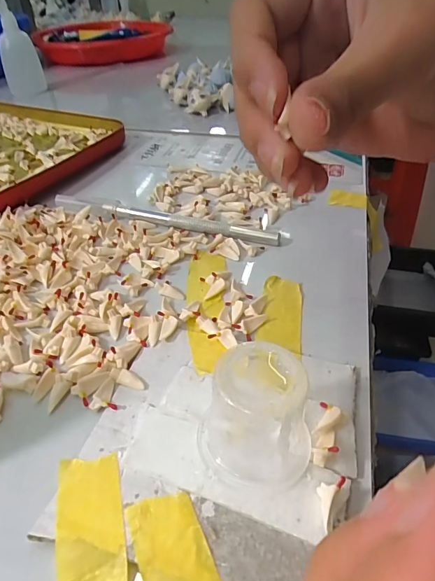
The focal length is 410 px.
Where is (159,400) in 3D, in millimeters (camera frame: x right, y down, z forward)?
(-23, 42, 157)

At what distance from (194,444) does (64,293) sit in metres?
0.11

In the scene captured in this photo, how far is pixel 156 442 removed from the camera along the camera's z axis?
0.14m

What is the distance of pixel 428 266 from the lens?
1.25m

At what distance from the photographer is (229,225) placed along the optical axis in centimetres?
25.3

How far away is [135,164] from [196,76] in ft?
0.57

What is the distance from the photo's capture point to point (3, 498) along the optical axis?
0.13 m

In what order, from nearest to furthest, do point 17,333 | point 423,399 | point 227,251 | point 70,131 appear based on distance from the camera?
1. point 17,333
2. point 227,251
3. point 70,131
4. point 423,399

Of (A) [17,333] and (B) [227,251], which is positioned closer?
(A) [17,333]

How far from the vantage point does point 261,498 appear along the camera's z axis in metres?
0.13

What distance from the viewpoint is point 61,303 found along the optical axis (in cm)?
19.8

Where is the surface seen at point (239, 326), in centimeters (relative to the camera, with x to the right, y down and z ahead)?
(1.0, 1.6, 18.7)

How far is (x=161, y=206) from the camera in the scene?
0.912 ft

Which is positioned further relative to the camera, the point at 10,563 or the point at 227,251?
the point at 227,251

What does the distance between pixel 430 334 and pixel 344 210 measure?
927 millimetres

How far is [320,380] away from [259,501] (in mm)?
56

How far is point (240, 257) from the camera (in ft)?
0.76

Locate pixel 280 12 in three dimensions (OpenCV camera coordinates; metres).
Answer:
(0.022, -0.096, 0.145)

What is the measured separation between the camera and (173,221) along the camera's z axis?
0.26 metres

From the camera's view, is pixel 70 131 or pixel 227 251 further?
pixel 70 131

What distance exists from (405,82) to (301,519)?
0.466 ft

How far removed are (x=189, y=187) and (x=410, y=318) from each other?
90.7 centimetres

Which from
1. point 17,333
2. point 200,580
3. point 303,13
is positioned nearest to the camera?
point 200,580
